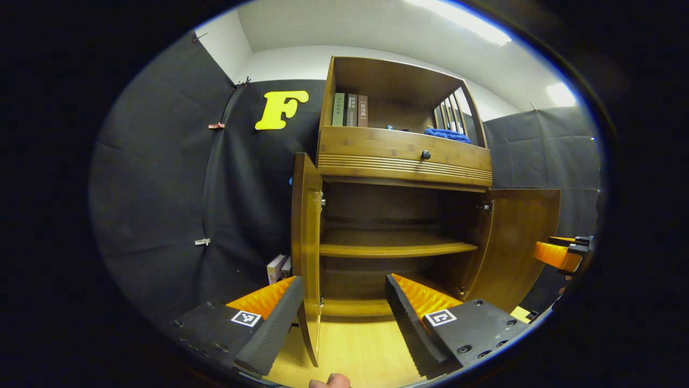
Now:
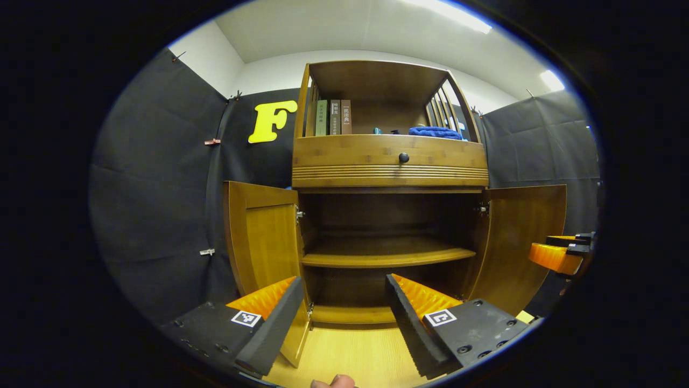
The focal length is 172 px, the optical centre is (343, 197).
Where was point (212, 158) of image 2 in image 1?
[214, 143]
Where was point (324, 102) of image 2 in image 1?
[342, 95]
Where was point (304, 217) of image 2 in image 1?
[325, 205]
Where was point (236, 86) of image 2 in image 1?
[244, 73]
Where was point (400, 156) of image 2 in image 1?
[423, 153]
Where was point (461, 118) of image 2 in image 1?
[468, 123]
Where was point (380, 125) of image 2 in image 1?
[392, 122]
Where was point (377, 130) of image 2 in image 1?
[389, 127]
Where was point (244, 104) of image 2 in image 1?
[252, 91]
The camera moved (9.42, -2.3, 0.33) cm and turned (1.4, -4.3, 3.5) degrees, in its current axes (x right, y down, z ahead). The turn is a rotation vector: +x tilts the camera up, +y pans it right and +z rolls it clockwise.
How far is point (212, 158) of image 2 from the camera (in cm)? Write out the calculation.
In image 1: (214, 143)
Lens distortion: too large to triangulate
Depth: about 78.4 cm
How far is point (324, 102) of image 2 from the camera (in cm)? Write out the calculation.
In image 1: (342, 95)
Lens distortion: too large to triangulate
Depth: about 65.7 cm
